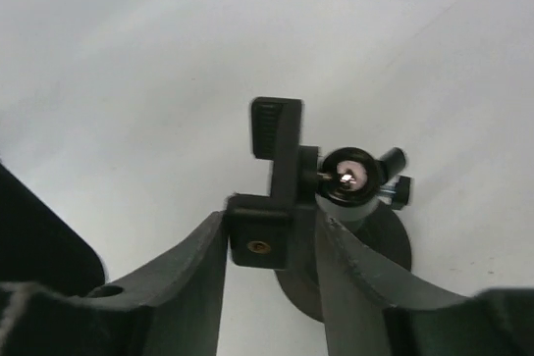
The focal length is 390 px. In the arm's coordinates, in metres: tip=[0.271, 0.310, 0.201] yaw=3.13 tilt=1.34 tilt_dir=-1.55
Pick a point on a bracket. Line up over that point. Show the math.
Bracket: pixel (258, 246)
Where the gripper would land: (271, 220)
Offset right in the picture ≈ -0.005 m
Offset up in the picture ≈ -0.009 m
Picture right, in the arm's axes = (cos(yaw), sin(yaw)) = (cos(3.13), sin(3.13)) = (-1.000, 0.012)
Picture up, in the arm's axes = (-sin(yaw), cos(yaw)) = (-0.012, -1.000)
Move = offset right × picture right + offset up × picture up = -0.005 × (-1.000, 0.012) + (-0.009) × (-0.012, -1.000) = (0.005, 0.009) m
New position = tip + move = (0.271, 0.310) + (0.005, 0.009) = (0.276, 0.319) m
Distance to move = √(0.005² + 0.009²) = 0.010 m
Already lined up (within 0.02 m)? 0.010 < 0.02, so yes
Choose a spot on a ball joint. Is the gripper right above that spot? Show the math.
Ball joint: pixel (349, 178)
Where the gripper would land: (271, 220)
Offset right in the picture ≈ 0.032 m
Offset up in the picture ≈ 0.021 m
Picture right, in the arm's axes = (cos(yaw), sin(yaw)) = (cos(3.13), sin(3.13)) = (-1.000, 0.012)
Picture up, in the arm's axes = (-sin(yaw), cos(yaw)) = (-0.012, -1.000)
Move = offset right × picture right + offset up × picture up = 0.032 × (-1.000, 0.012) + 0.021 × (-0.012, -1.000) = (-0.032, -0.021) m
New position = tip + move = (0.271, 0.310) + (-0.032, -0.021) = (0.239, 0.289) m
Distance to move = √((-0.032)² + (-0.021)²) = 0.038 m
Lined up (within 0.02 m)? 0.038 ≥ 0.02, so no
